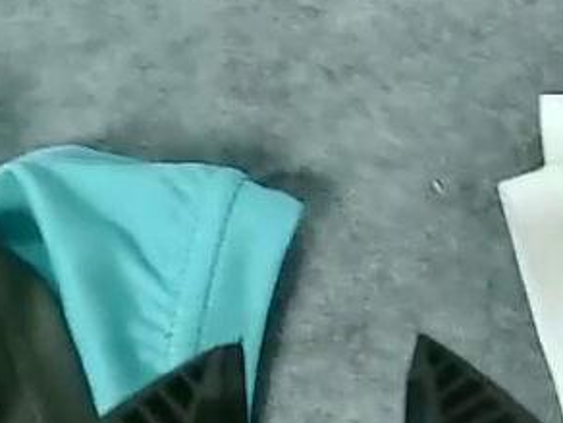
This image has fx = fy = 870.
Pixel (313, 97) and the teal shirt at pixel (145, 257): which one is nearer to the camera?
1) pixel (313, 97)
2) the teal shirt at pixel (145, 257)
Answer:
2) the teal shirt at pixel (145, 257)
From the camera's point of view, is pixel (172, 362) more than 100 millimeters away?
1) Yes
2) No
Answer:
1) Yes
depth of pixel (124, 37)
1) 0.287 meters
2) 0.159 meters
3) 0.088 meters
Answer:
1) 0.287 meters
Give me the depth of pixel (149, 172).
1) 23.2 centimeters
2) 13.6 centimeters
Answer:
1) 23.2 centimeters
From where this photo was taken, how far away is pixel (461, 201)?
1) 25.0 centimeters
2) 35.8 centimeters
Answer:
1) 25.0 centimeters
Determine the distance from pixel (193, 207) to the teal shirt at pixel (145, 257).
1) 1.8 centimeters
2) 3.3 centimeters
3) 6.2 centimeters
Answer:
1) 1.8 centimeters
